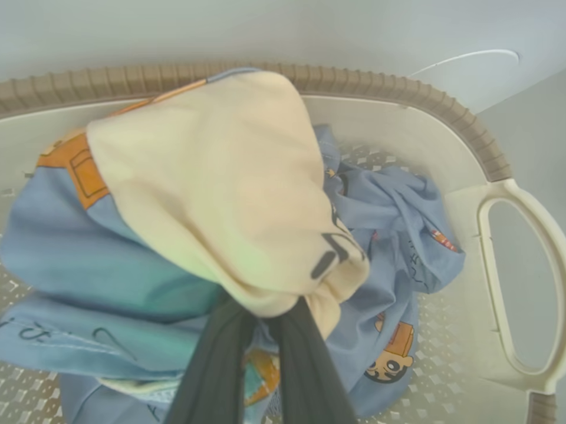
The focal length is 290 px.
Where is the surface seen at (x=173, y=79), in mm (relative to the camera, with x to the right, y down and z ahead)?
(-46, -55, 117)

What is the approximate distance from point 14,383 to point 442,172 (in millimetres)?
272

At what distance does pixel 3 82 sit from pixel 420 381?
0.27 metres

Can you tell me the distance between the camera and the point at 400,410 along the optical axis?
0.647 ft

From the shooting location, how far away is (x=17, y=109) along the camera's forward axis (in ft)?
0.36

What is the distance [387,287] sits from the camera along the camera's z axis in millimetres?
179

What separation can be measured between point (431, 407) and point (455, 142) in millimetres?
160

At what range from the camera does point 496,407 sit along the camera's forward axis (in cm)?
15.7

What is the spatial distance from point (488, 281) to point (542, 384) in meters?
0.05

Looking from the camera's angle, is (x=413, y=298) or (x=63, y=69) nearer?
(x=63, y=69)

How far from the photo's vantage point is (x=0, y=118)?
10.9cm

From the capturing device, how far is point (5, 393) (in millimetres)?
148

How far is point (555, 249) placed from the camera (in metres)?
0.13

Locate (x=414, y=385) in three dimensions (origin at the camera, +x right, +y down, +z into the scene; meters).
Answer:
(0.087, 0.116, 0.198)

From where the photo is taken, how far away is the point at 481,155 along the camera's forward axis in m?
0.15

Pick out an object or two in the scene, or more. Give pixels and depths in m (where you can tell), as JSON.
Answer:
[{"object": "basket", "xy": [70, 83], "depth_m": 0.107}, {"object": "clothes", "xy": [128, 259]}]

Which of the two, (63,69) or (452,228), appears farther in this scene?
(452,228)
